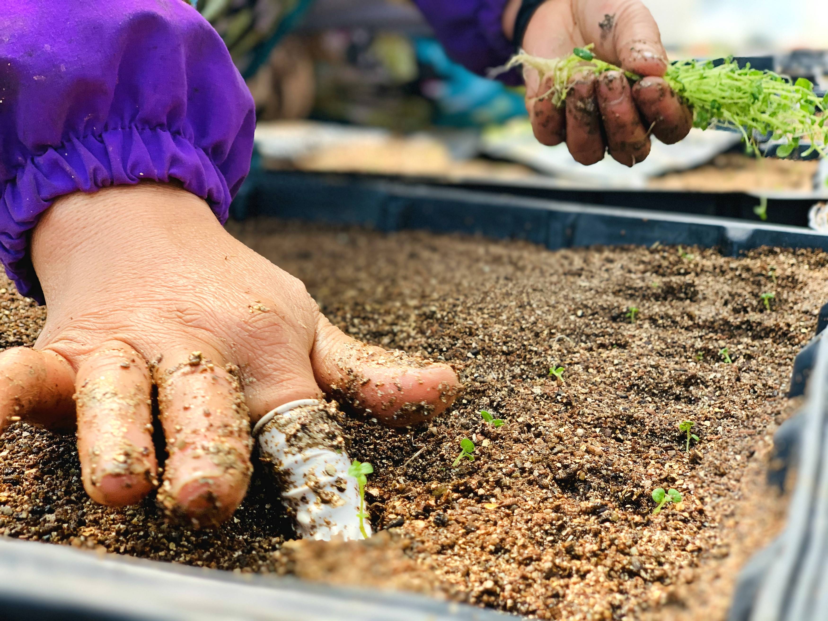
The distance between the camera and the green sprout @ 361,482 comes out to 24.8 centimeters.
